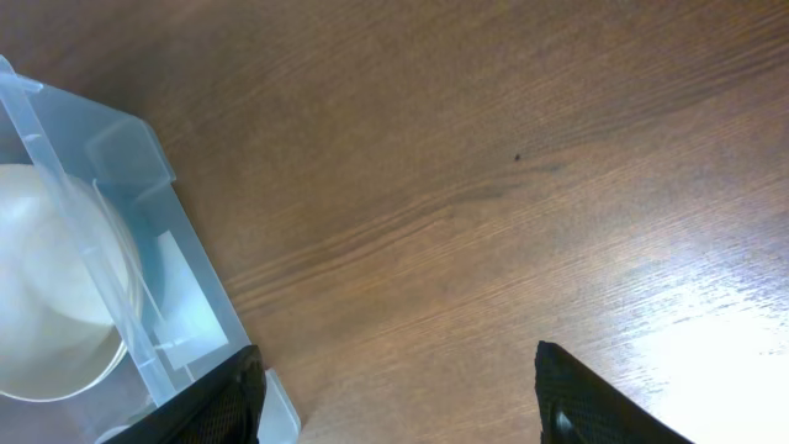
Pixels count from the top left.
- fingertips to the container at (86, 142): left by 23.1 cm; up by 0.1 cm; forward by 22.3 cm
